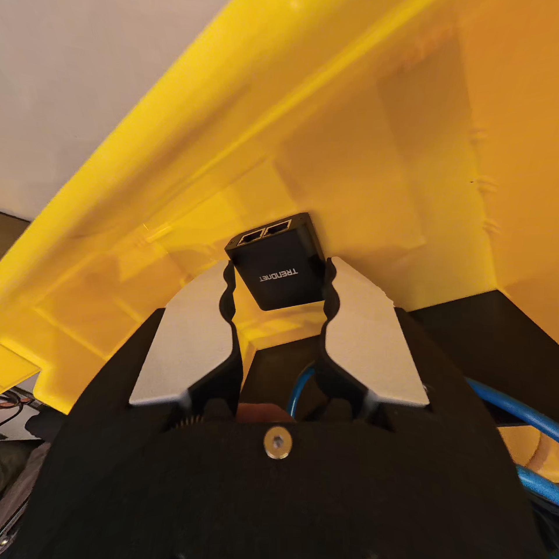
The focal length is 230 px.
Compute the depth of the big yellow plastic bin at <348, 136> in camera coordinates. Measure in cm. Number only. 11.0
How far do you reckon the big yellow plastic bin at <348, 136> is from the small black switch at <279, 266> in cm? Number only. 7.3
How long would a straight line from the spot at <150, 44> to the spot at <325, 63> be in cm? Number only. 11.6
